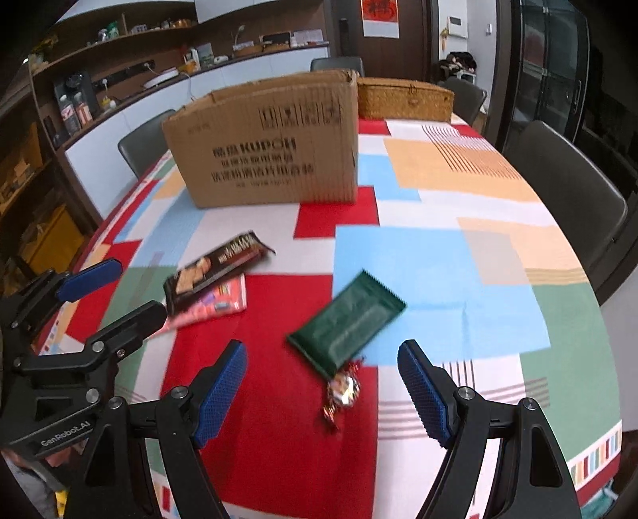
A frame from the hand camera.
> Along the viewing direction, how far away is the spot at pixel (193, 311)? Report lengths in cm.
20.9
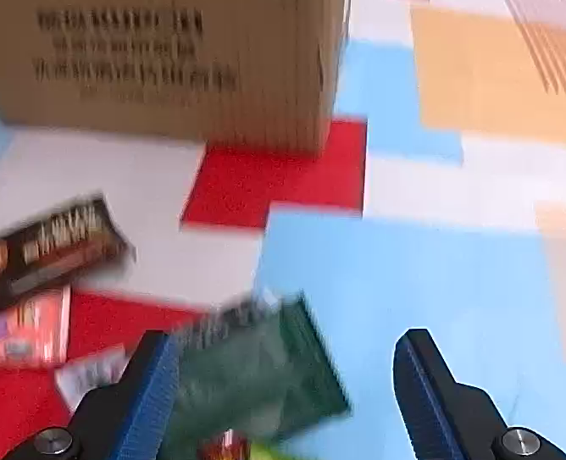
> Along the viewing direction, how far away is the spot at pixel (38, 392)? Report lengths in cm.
21.3
